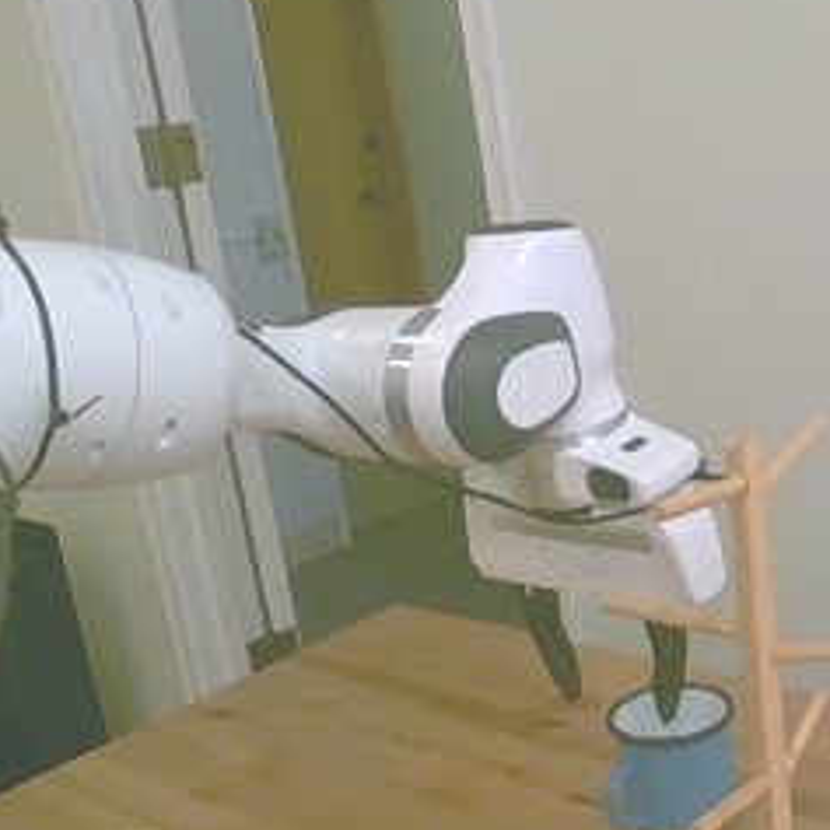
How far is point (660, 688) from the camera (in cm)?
93.4
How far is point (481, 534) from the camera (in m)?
0.97
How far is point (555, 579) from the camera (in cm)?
94.6
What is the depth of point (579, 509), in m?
0.90
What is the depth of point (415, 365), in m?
0.78
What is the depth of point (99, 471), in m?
0.59
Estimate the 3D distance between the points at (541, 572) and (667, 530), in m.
0.13
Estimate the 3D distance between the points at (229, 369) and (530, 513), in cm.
34.5
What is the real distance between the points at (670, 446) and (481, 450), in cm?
14.5
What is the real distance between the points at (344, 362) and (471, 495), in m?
0.18
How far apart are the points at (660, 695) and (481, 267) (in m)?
0.32
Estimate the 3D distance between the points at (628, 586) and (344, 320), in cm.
24.9
